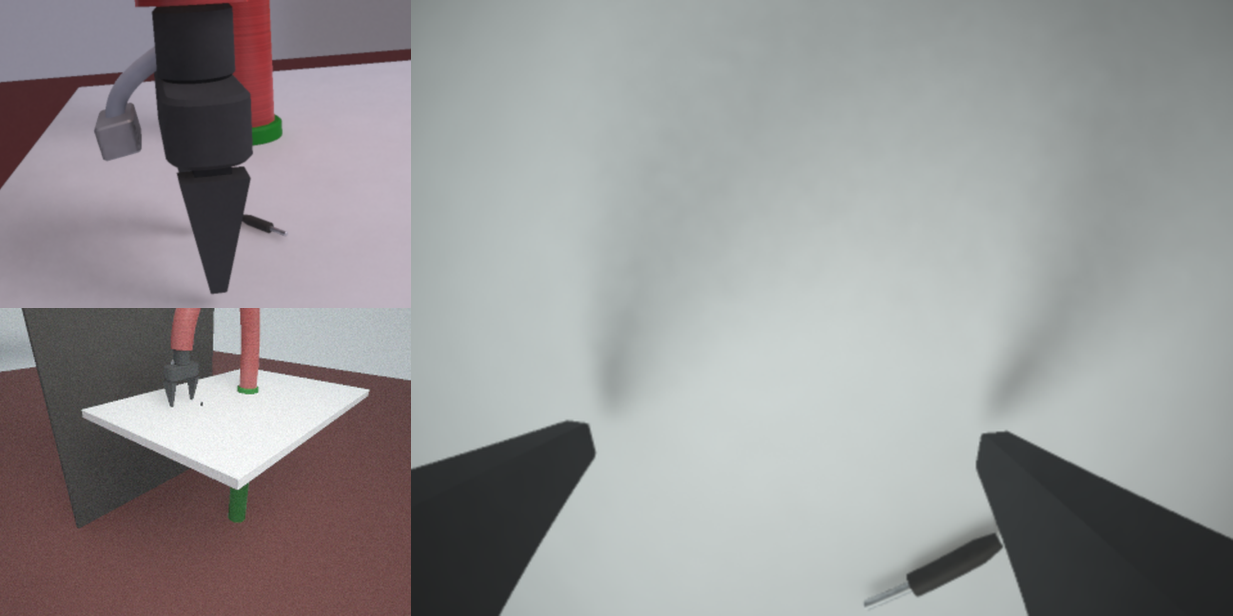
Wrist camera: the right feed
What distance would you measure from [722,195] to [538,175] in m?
0.058

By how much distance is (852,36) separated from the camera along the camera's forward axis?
0.268ft

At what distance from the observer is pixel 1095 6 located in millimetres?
75

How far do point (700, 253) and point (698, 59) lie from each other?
5.0cm

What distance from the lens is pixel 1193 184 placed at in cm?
8.4

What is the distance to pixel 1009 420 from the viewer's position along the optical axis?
99mm

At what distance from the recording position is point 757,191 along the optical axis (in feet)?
0.294

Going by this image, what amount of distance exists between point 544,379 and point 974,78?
0.146 m

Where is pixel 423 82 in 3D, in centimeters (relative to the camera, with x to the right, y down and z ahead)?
(-15.6, -8.8, 8.2)

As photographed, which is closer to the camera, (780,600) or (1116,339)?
(1116,339)

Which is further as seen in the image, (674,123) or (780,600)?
(780,600)

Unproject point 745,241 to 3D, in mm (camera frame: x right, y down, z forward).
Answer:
(-18, -16, 92)

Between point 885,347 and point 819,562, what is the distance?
0.243 ft

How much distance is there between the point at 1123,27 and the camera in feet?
0.249

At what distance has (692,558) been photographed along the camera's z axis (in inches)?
4.38

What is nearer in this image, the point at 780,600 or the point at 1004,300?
the point at 1004,300

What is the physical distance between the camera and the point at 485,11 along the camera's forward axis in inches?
3.07

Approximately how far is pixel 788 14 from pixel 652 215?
0.201ft

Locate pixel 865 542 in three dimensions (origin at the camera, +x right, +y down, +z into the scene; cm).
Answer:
(1.3, 7.1, 10.7)

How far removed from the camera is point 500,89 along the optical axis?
0.084 metres

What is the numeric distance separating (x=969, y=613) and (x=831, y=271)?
5.41 inches
